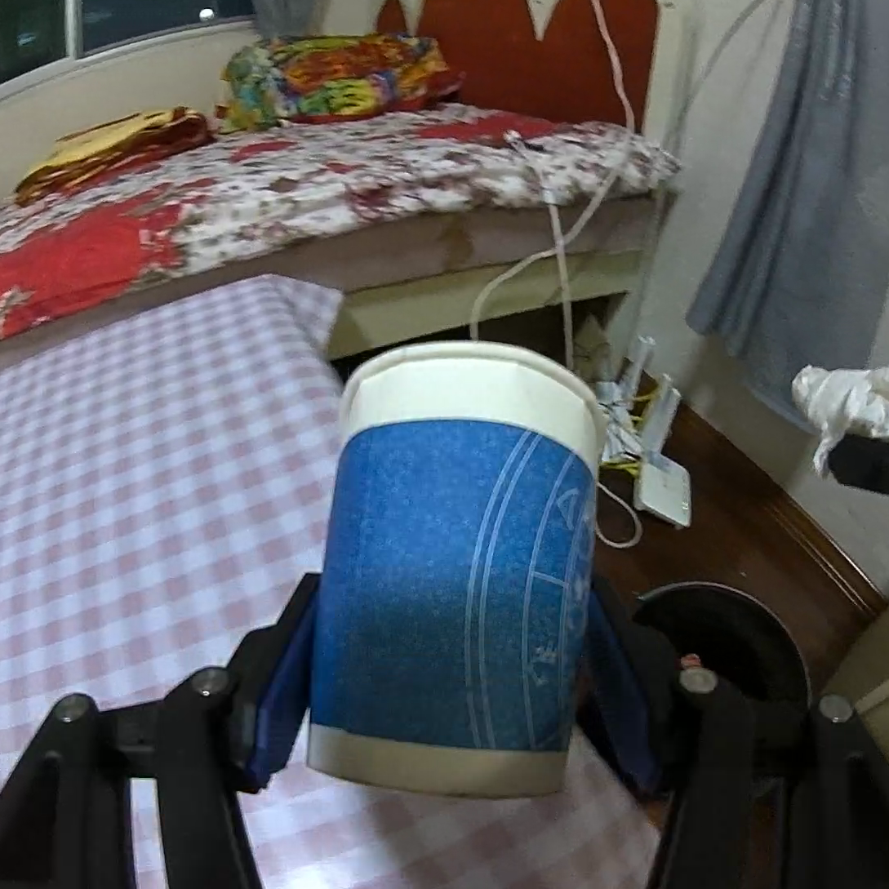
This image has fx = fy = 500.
How wide must the gripper open to fit around the blue paper cup? -> 5.2cm
